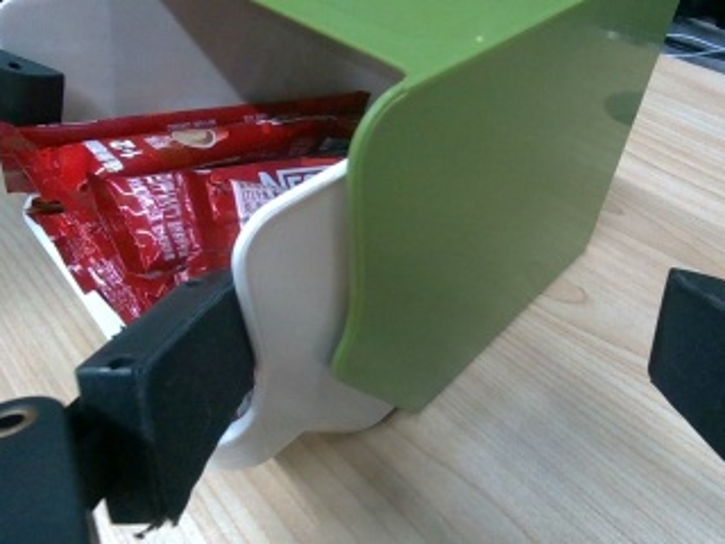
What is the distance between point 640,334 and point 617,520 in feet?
0.255

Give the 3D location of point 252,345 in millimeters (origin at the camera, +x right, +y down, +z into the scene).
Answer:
(-20, 13, 92)

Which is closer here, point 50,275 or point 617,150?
point 617,150

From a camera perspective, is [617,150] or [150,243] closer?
[150,243]

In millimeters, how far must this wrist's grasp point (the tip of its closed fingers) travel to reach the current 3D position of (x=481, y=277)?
43

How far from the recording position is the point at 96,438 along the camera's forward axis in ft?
0.208

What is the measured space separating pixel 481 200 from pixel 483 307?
0.054 meters

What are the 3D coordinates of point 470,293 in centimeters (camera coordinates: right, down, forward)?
(3.4, 0.7, 15.1)

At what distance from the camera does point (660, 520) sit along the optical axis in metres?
0.148

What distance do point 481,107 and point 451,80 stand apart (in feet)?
0.046

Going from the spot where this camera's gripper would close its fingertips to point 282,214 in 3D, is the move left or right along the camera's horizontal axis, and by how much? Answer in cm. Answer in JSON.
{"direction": "left", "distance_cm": 3.1}

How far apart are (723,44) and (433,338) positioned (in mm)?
2093

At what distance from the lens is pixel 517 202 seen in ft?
0.457

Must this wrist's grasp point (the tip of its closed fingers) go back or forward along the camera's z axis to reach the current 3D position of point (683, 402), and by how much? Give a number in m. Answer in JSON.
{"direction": "back", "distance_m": 0.028}

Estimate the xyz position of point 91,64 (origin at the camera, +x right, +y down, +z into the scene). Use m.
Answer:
(-0.091, -0.070, 0.172)

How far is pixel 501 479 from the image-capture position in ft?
0.531

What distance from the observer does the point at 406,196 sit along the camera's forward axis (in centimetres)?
9.8

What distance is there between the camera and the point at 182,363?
0.228 ft

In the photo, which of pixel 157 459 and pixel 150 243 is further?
pixel 150 243

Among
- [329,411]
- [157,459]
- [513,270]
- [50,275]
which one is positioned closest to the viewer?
[157,459]

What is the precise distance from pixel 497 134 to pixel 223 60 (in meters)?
0.127

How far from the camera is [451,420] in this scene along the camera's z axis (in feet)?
0.582

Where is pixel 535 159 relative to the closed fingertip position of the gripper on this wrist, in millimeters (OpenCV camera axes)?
(30, -38, 22)

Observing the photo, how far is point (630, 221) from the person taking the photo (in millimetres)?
240

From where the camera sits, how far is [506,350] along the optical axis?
0.641ft

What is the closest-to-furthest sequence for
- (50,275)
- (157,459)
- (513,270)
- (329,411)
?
(157,459)
(329,411)
(513,270)
(50,275)

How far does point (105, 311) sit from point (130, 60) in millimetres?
88
